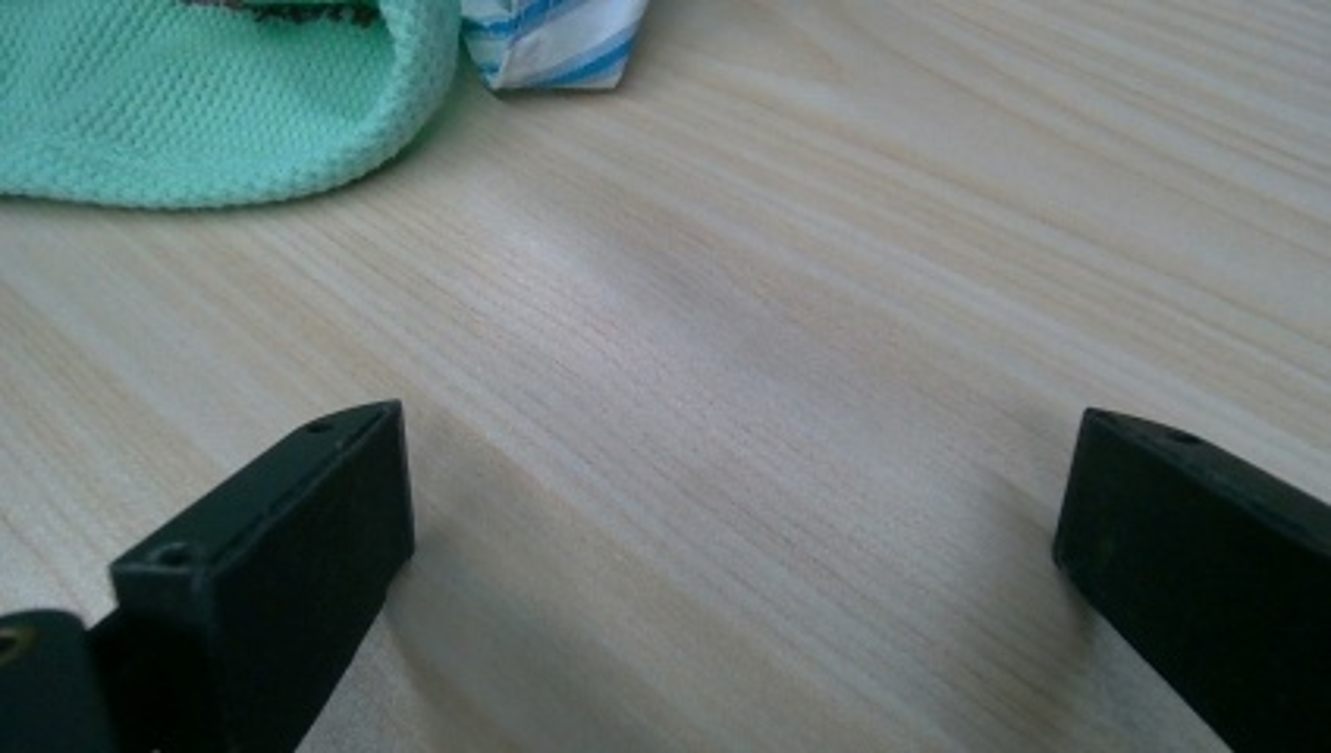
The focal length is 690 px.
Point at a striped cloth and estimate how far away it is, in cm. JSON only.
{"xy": [541, 42], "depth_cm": 13.3}
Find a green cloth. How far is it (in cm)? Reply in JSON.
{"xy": [183, 105], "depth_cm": 13.4}
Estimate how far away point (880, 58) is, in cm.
14.5
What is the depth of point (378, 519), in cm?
7.1
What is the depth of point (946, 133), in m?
0.14
